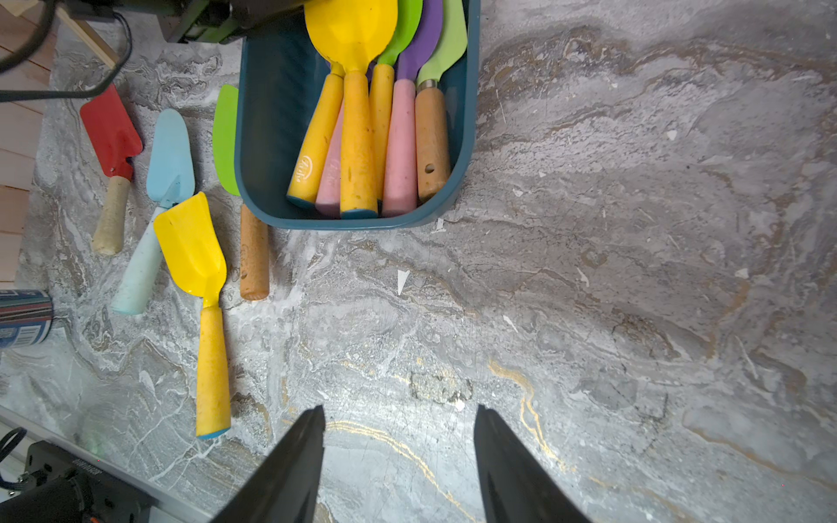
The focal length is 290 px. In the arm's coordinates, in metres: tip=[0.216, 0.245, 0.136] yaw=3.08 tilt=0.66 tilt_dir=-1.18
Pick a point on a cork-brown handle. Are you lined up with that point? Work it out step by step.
Cork-brown handle: at (431, 120)
Where the gripper would land, going straight down: (459, 353)
Offset right in the image ≈ -0.010 m
Offset up in the image ≈ 0.149 m
Image right, in the arm's axes = (cos(yaw), sin(yaw)) = (cos(3.08), sin(3.08)) = (-0.998, 0.062)
Image up, in the arm's axes = (-sin(yaw), cos(yaw)) = (-0.062, -0.998)
Move = offset right × image right + offset up × image up = -0.010 × (-0.998, 0.062) + 0.149 × (-0.062, -0.998) = (0.001, -0.149) m
Target = tip + move = (0.216, 0.245) + (0.001, -0.149) = (0.217, 0.096) m
Distance to move = √(0.001² + (-0.149)²) = 0.149 m
Lined up (within 0.02 m)? 0.149 ≥ 0.02, so no
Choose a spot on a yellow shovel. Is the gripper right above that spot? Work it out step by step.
Yellow shovel: at (184, 229)
Where the gripper would land, going straight down: (459, 353)
Offset right in the image ≈ -0.254 m
Offset up in the image ≈ 0.097 m
Image right, in the arm's axes = (cos(yaw), sin(yaw)) = (cos(3.08), sin(3.08)) = (-0.998, 0.062)
Image up, in the arm's axes = (-sin(yaw), cos(yaw)) = (-0.062, -0.998)
Move = offset right × image right + offset up × image up = -0.254 × (-0.998, 0.062) + 0.097 × (-0.062, -0.998) = (0.247, -0.113) m
Target = tip + move = (0.216, 0.245) + (0.247, -0.113) = (0.463, 0.132) m
Distance to move = √(0.247² + (-0.113)²) = 0.272 m
Lined up (within 0.02 m)? 0.272 ≥ 0.02, so no
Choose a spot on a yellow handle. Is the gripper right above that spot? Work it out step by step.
Yellow handle: at (213, 380)
Where the gripper would land, going straight down: (459, 353)
Offset right in the image ≈ -0.207 m
Offset up in the image ≈ -0.030 m
Image right, in the arm's axes = (cos(yaw), sin(yaw)) = (cos(3.08), sin(3.08)) = (-0.998, 0.062)
Image up, in the arm's axes = (-sin(yaw), cos(yaw)) = (-0.062, -0.998)
Move = offset right × image right + offset up × image up = -0.207 × (-0.998, 0.062) + (-0.030) × (-0.062, -0.998) = (0.208, 0.017) m
Target = tip + move = (0.216, 0.245) + (0.208, 0.017) = (0.424, 0.262) m
Distance to move = √(0.208² + 0.017²) = 0.209 m
Lined up (within 0.02 m)? 0.209 ≥ 0.02, so no
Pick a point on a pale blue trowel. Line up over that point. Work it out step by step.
Pale blue trowel: at (170, 186)
Where the gripper would land, going straight down: (459, 353)
Offset right in the image ≈ -0.295 m
Offset up in the image ≈ 0.144 m
Image right, in the arm's axes = (cos(yaw), sin(yaw)) = (cos(3.08), sin(3.08)) = (-0.998, 0.062)
Image up, in the arm's axes = (-sin(yaw), cos(yaw)) = (-0.062, -0.998)
Move = offset right × image right + offset up × image up = -0.295 × (-0.998, 0.062) + 0.144 × (-0.062, -0.998) = (0.285, -0.162) m
Target = tip + move = (0.216, 0.245) + (0.285, -0.162) = (0.501, 0.083) m
Distance to move = √(0.285² + (-0.162)²) = 0.328 m
Already lined up (within 0.02 m)? 0.328 ≥ 0.02, so no
